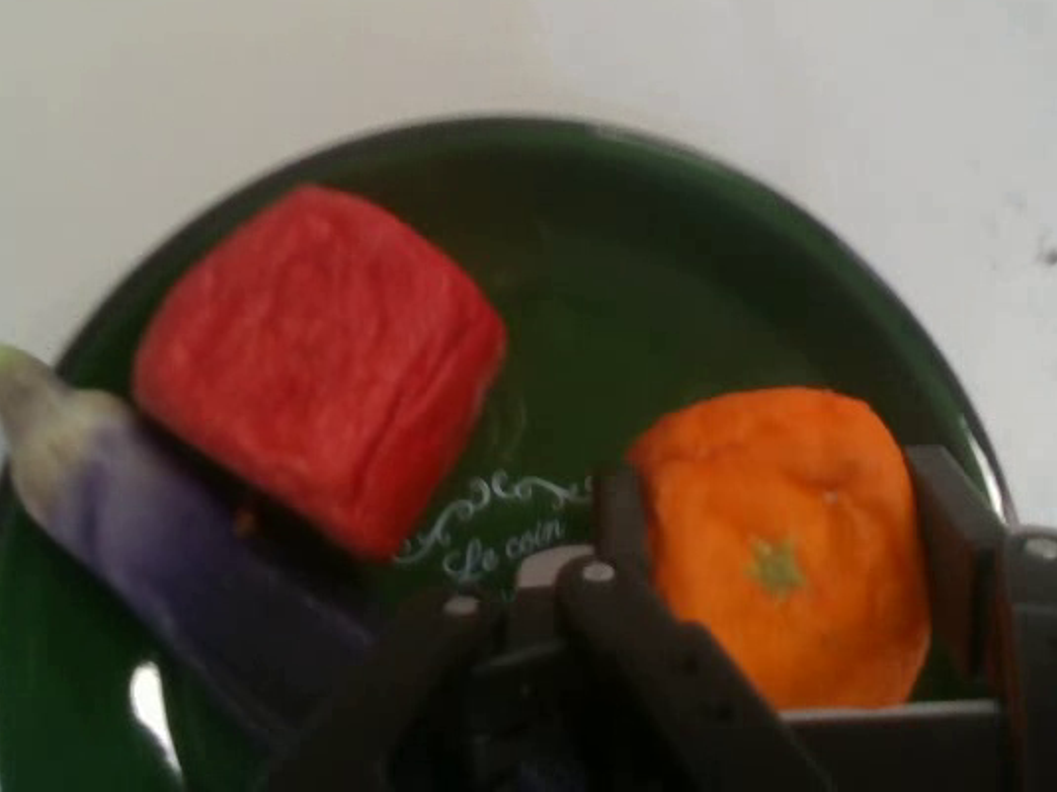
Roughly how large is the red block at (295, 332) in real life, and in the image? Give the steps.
True size ≈ 6.5 cm
Edge pixels: (196, 266), (463, 443)
Apparent size = sqrt((463 - 196)^2 + (443 - 266)^2) = 320 px
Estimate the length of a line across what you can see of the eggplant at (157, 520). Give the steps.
True size ≈ 2.7 cm
Edge pixels: (101, 577), (200, 478)
Apparent size = sqrt((200 - 101)^2 + (577 - 478)^2) = 140 px
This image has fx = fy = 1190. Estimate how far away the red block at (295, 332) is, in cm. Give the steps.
Distance = focal length * true size / apparent size = 1190 * 6.5 / 320 = 24.2 cm
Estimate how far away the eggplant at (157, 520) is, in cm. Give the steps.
Distance = focal length * true size / apparent size = 1190 * 2.7 / 140 = 22.9 cm
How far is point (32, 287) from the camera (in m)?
0.300
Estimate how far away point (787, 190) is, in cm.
30.1
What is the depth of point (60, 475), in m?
0.244
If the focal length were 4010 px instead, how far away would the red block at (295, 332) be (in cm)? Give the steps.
Distance = focal length * true size / apparent size = 4010 * 6.5 / 320 = 81.5 cm
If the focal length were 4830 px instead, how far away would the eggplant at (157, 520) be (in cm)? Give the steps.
Distance = focal length * true size / apparent size = 4830 * 2.7 / 140 = 93.2 cm
